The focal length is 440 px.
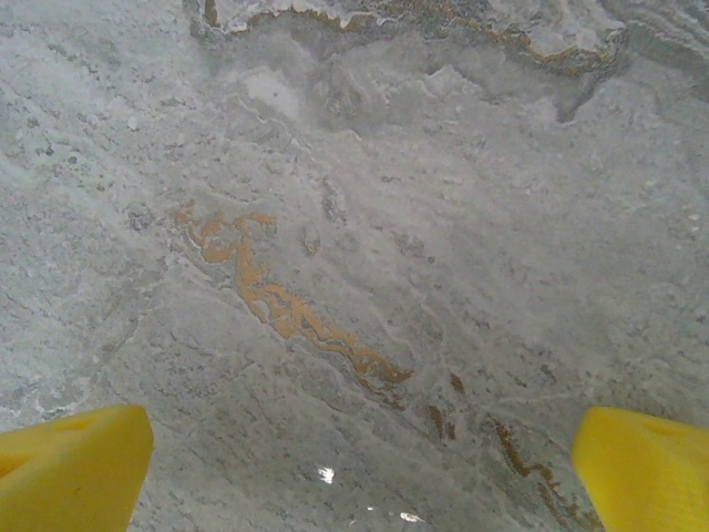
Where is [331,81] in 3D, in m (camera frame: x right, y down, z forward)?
(-0.007, -0.045, 0.105)

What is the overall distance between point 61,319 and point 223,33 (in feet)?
0.293

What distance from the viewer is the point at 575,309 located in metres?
0.093

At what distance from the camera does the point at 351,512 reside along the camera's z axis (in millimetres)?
102

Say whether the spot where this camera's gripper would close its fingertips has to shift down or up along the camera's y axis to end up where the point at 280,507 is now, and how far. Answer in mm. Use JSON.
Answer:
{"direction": "down", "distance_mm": 24}

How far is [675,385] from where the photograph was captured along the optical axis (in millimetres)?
89

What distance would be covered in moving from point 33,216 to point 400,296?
0.106m

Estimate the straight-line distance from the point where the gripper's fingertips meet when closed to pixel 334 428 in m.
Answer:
0.013

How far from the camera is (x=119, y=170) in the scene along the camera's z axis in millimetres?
117

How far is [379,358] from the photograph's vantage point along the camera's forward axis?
0.101 meters

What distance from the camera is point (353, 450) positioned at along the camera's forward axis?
0.102m

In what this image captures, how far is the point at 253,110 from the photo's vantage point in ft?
0.357

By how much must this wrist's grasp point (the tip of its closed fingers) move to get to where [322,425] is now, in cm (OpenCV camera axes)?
(-1.0, 0.3, 1.1)

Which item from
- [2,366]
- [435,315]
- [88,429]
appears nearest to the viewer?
[88,429]

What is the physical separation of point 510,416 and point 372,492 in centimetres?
3.7

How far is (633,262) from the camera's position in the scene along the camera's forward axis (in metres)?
0.091

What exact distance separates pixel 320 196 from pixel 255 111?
2.8 centimetres

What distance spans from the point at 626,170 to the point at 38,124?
15.3 cm

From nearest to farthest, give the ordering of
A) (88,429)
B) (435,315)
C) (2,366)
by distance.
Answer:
(88,429) < (435,315) < (2,366)

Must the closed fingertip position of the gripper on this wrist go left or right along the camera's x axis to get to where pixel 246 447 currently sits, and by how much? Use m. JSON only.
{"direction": "left", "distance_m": 0.030}

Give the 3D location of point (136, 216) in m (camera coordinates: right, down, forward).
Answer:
(-0.059, -0.013, 0.115)

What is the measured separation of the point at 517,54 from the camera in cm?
9.6

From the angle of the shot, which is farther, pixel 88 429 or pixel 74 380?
pixel 74 380

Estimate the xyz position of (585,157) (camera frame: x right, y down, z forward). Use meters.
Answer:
(0.048, -0.023, 0.093)

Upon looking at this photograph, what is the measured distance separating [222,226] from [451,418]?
0.237ft

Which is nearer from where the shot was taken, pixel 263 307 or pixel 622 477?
pixel 622 477
